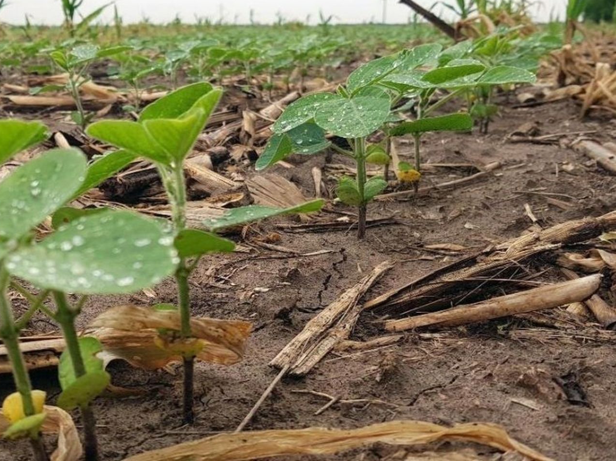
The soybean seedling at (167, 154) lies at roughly 42.6 cm from the camera.
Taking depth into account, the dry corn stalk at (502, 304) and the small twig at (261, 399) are 16.8 cm apart.
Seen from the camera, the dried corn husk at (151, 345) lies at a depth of 49.1 cm.
